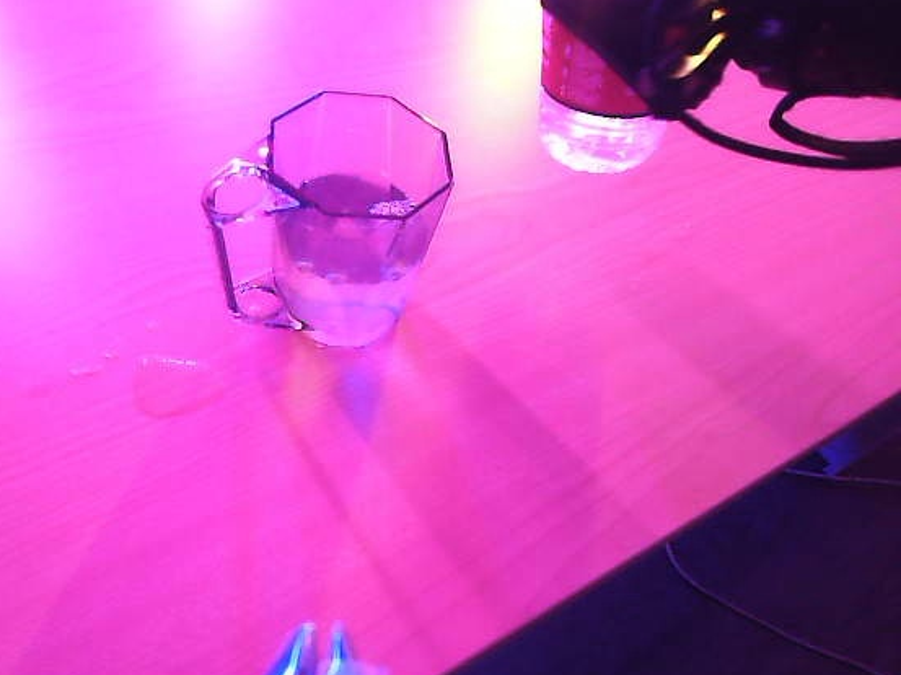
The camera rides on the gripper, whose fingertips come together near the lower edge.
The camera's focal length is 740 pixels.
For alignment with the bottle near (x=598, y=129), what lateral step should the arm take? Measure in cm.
Maybe 10.7 cm to the right.
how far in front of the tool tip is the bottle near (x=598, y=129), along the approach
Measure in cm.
31.1 cm from the fingertips.
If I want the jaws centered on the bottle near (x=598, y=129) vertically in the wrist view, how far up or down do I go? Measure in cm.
0.2 cm up.
